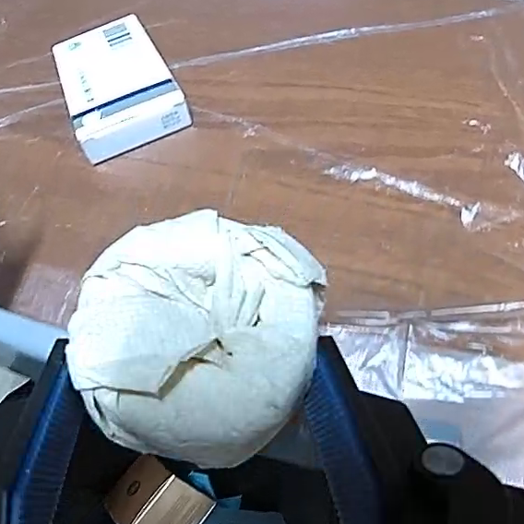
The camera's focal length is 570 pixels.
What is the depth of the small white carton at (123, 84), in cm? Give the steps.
Actual span ~ 5.1 cm
Opposite edges: (68, 107), (167, 67)
Span in pixels = sqrt((167 - 68)**2 + (107 - 67)**2) = 107 px
Depth = focal length * actual span / span in pixels = 570 * 5.1 / 107 = 27.2 cm
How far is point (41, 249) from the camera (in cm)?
23.0
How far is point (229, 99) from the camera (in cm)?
26.6
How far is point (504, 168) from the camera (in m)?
0.20
